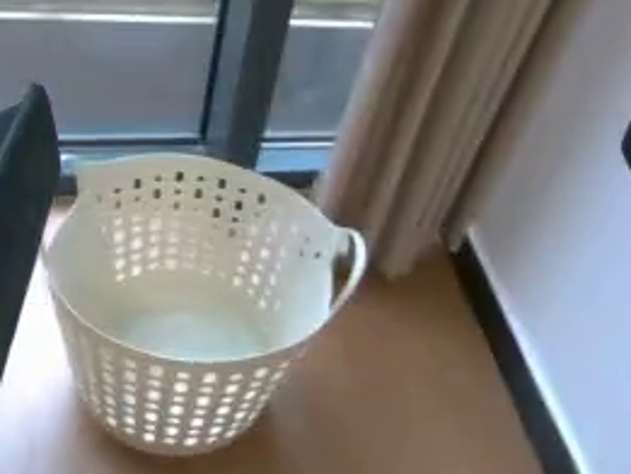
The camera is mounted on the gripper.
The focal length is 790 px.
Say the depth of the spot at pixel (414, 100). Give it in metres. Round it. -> 1.2 m.
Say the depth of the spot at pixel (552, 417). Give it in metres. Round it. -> 1.3 m.
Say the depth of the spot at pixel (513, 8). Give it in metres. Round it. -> 1.1 m.
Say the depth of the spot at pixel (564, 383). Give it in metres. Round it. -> 1.3 m.
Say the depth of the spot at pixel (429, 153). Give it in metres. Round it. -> 1.4 m.
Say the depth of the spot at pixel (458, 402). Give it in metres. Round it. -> 1.4 m.
